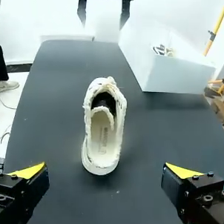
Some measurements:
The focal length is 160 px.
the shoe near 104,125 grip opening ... 2.9 inches
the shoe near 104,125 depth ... 12.6 inches
